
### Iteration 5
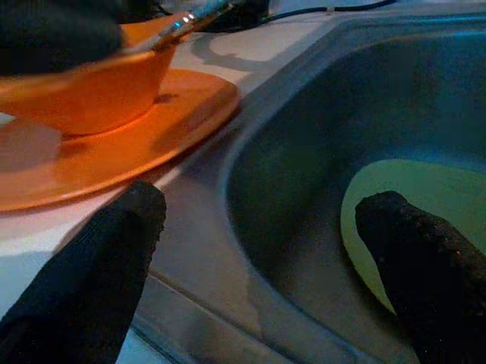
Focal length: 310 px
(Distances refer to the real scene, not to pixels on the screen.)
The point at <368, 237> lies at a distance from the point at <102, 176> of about 6 inches.
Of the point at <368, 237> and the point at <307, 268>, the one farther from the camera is the point at <307, 268>.

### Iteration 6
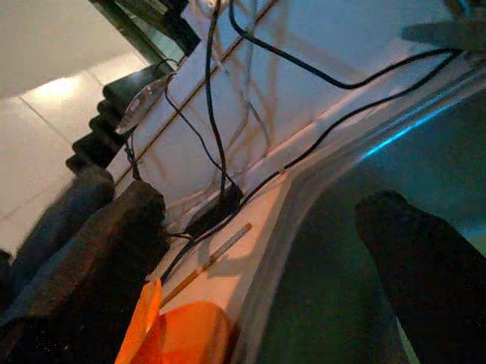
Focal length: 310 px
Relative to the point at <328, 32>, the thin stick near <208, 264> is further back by 3 inches.
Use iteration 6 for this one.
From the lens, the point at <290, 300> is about 11 inches away.
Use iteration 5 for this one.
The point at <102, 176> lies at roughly 7 inches from the camera.
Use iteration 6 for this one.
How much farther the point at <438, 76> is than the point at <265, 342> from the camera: 4 inches.
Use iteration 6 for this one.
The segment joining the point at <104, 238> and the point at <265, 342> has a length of 9 inches.
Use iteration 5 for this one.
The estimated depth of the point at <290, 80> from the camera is 11 inches.
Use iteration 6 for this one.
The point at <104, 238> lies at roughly 3 inches from the camera.
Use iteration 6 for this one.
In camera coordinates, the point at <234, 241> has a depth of 17 inches.
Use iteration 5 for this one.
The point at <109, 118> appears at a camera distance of 9 inches.
